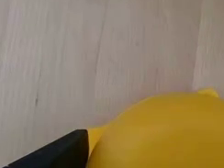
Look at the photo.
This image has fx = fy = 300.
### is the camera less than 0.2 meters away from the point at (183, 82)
yes

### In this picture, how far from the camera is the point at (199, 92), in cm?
about 13.0 centimeters

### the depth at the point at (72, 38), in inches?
about 5.5 inches

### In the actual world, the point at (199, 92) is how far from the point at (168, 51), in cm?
about 2.3 centimeters

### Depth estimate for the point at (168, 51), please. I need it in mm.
about 134 millimeters

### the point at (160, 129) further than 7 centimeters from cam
yes

